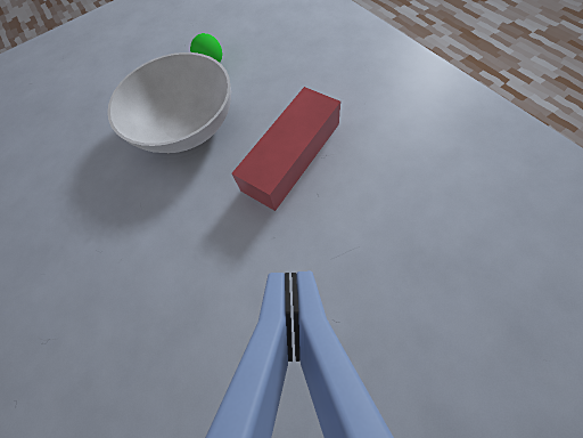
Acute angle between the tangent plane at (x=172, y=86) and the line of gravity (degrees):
44°
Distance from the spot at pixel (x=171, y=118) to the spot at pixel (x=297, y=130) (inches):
6.7 inches
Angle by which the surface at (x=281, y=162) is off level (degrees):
0°
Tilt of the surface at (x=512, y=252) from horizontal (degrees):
0°
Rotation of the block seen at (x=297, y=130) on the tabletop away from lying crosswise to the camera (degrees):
56°
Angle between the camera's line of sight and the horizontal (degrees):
66°
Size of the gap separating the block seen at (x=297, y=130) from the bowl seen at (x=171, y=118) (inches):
2.0 inches
